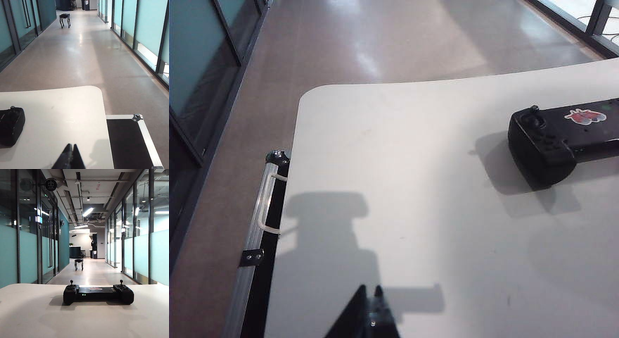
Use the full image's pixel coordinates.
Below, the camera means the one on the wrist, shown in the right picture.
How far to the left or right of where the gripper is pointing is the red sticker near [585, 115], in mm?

Right 248 millimeters.

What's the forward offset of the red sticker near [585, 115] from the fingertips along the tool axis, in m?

About 0.339 meters.

